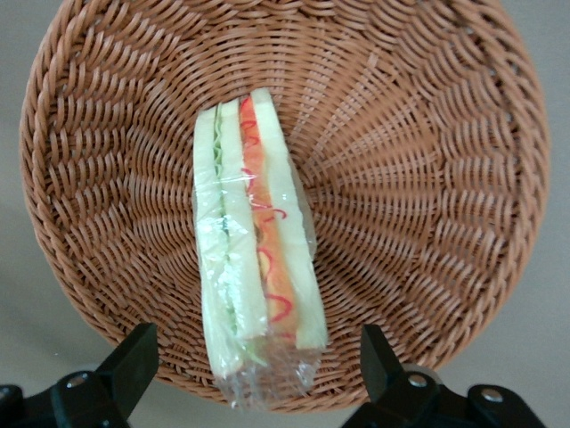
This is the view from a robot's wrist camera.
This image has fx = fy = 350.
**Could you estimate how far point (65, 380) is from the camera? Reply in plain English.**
The camera is 4.1in from point (65, 380).

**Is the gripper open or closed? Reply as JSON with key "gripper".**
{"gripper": "open"}

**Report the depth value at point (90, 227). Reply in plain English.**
It's roughly 9.1in from the lens.

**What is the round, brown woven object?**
It is a wicker-style basket.

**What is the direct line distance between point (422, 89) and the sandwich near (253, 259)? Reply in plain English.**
Approximately 5.9in.

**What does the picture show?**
A plastic-wrapped sandwich lies in a round brown woven basket on a grey surface, with two black gripper fingers at the bottom edge.

